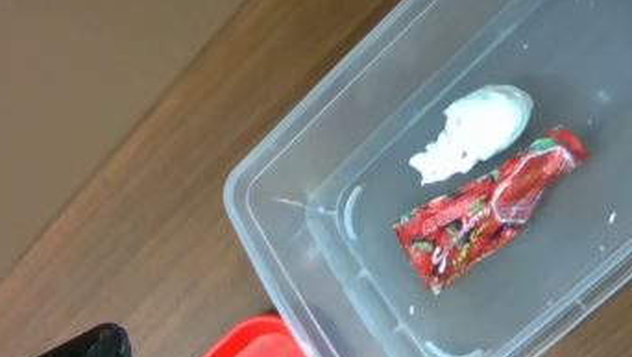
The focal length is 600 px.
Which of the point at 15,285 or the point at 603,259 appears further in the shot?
the point at 15,285

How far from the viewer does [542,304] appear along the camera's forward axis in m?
0.366

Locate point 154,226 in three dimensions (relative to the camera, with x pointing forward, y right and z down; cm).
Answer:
(55.3, -13.6, 4.0)

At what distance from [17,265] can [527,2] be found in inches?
20.82

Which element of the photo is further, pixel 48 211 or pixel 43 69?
pixel 48 211

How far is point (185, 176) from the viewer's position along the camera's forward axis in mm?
545

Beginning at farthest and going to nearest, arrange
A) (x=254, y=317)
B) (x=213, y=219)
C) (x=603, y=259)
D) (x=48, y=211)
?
1. (x=48, y=211)
2. (x=213, y=219)
3. (x=254, y=317)
4. (x=603, y=259)

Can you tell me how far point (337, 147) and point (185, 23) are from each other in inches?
7.76

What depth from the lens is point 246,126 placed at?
0.521 metres

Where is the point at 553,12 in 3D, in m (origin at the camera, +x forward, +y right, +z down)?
(0.394, 0.166, -0.117)

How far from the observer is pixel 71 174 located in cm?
58.9

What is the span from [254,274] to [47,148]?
214mm

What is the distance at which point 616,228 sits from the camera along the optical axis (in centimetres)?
34.9

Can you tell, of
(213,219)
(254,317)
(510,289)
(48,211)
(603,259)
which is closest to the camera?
(603,259)

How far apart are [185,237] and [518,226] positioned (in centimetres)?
28.5

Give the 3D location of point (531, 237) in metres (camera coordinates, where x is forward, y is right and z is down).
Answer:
(0.375, 0.140, 0.039)

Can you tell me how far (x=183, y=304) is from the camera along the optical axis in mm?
519

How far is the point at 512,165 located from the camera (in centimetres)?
37.3

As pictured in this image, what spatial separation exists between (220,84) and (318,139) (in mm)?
181

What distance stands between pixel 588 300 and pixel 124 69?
0.406 m

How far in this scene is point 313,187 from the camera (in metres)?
0.446

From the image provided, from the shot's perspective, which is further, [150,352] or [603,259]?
[150,352]

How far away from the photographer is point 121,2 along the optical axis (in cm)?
47.9
